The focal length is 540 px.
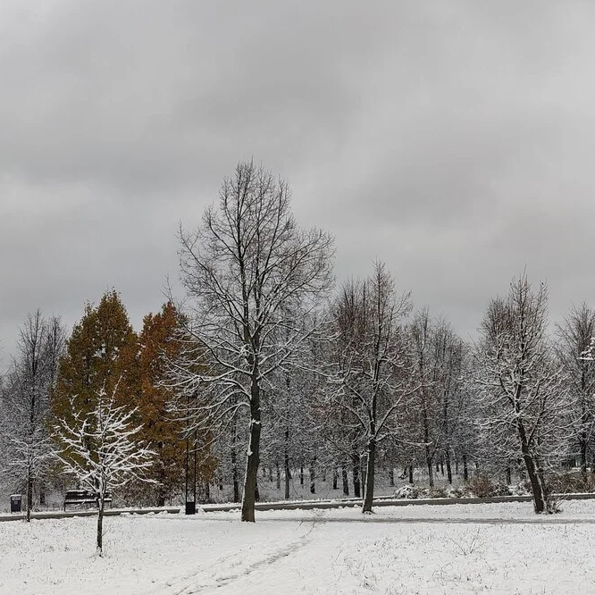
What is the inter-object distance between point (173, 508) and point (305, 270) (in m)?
15.2

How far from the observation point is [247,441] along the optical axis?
37562 mm

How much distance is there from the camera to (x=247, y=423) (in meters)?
37.9

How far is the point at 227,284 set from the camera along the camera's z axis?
78.4ft

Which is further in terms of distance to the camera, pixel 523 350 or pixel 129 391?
pixel 129 391

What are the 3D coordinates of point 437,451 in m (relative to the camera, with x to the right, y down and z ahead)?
(12.36, 13.63, 47.65)

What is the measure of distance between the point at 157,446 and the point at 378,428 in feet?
47.6

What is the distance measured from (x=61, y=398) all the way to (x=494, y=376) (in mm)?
26286

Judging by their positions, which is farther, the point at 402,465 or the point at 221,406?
the point at 402,465

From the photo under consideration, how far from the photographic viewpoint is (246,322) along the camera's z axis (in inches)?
916

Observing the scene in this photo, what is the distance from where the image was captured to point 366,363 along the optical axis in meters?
29.7

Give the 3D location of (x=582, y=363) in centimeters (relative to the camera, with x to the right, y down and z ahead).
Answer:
(2410, 555, 4548)

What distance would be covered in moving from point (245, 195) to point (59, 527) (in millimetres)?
16095

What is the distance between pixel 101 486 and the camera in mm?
15423

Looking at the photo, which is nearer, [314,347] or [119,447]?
[119,447]

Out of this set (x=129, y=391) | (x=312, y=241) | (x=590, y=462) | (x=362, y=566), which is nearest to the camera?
(x=362, y=566)

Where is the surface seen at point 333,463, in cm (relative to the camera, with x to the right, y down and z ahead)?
(268, 1227, 3993)

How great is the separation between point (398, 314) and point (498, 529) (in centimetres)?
1309

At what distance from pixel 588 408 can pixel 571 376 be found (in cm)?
279

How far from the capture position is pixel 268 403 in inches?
1071

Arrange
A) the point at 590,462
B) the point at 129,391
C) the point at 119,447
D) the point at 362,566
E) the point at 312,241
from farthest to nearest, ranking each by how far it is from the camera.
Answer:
the point at 590,462 > the point at 129,391 > the point at 312,241 > the point at 119,447 > the point at 362,566

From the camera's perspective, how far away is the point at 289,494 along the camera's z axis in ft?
141

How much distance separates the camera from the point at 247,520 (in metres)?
21.9
